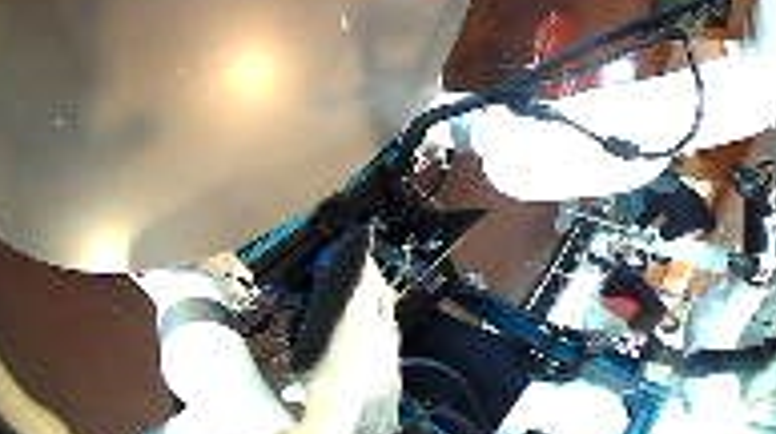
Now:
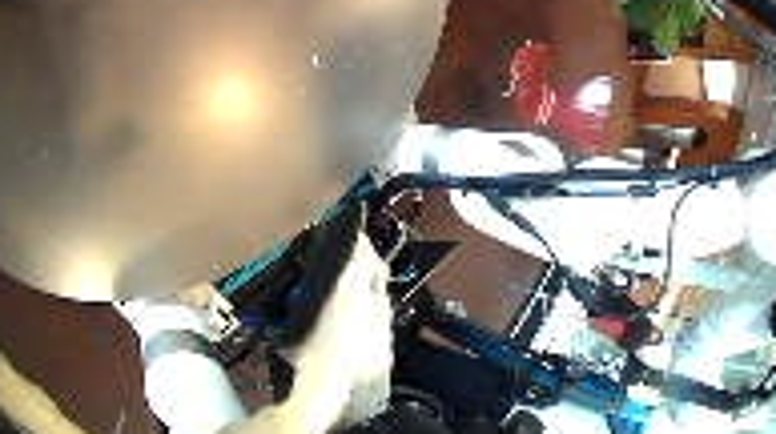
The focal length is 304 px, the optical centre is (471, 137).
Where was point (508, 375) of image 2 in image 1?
[526, 350]
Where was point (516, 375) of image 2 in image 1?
[535, 350]
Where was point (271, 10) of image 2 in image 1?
out of view
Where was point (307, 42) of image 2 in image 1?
[334, 7]
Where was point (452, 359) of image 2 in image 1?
[472, 333]
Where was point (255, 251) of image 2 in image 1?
[279, 219]
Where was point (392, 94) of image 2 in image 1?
[422, 57]
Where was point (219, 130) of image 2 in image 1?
[239, 97]
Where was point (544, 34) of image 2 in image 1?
[570, 7]
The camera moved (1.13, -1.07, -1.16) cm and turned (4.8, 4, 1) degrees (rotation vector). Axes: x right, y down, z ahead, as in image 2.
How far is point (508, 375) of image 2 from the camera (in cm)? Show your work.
Same point in image 1: (526, 350)
Lens distortion: too large to triangulate
Estimated depth: about 61.5 cm
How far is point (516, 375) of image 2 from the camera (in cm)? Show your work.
Same point in image 1: (535, 350)
Lens distortion: too large to triangulate
Estimated depth: about 60.6 cm
